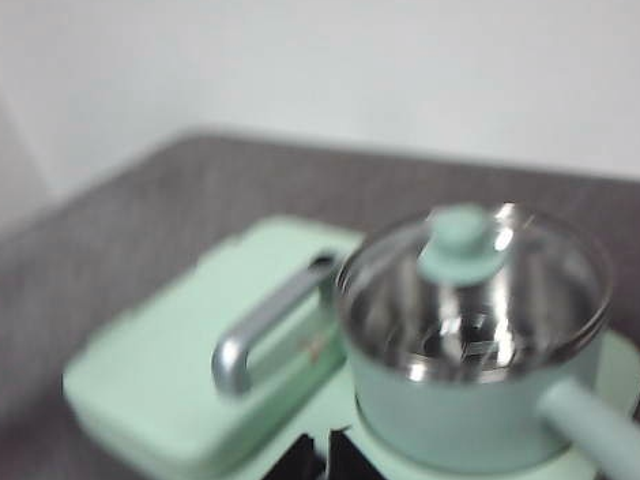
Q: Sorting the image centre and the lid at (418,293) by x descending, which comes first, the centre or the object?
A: The object
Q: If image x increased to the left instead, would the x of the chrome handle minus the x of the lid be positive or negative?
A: Positive
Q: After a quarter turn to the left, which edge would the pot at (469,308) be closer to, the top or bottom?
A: Top
